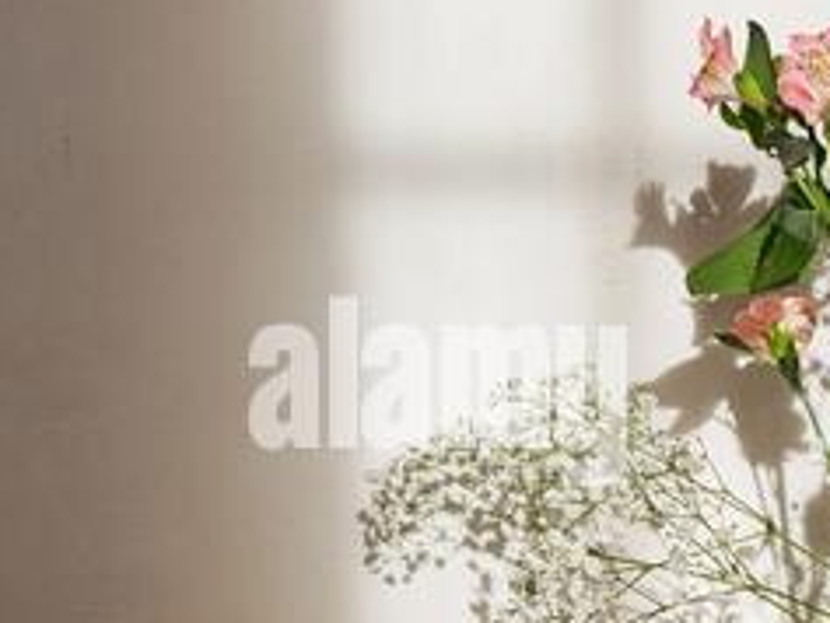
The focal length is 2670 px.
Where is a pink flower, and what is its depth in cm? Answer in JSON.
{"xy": [824, 75], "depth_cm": 140.0}
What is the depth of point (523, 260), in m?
1.611
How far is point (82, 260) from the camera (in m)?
1.577
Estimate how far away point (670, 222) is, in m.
1.618
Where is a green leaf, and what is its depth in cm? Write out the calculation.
Location: (761, 253)
Opposite edges: (691, 292), (817, 222)
Size in the image = √((817 - 691)² + (292 - 222)²) = 144 px
Real size ≈ 8.0 cm
Distance from the camera = focal length × real size / size in the image = 2670 × 8.0 / 144 = 148.3 cm
